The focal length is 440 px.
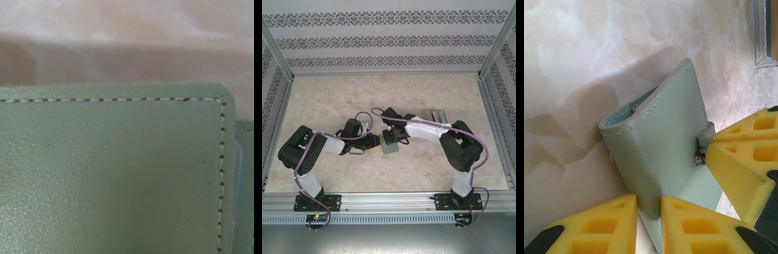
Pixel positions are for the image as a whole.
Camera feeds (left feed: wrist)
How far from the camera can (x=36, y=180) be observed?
0.10 m

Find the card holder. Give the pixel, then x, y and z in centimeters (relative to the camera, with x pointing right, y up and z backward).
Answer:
[80,190], at (-1.0, -1.4, -9.7)

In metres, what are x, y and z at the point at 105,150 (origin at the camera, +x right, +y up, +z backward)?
(-0.005, -0.005, -0.096)

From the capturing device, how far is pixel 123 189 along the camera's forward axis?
0.317 ft

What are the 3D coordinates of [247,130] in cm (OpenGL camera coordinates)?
(2.8, -0.1, -10.5)

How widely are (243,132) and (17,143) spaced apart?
52 mm

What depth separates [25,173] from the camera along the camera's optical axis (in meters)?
0.10

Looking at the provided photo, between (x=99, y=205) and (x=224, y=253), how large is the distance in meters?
0.03

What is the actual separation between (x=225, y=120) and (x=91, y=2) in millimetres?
44

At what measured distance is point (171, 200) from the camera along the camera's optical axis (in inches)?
3.79

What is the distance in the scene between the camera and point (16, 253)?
0.327ft

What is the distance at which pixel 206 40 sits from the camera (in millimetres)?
106

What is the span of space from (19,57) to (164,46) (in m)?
0.04

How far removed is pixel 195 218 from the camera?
0.10 m

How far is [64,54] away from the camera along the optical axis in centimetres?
11.1
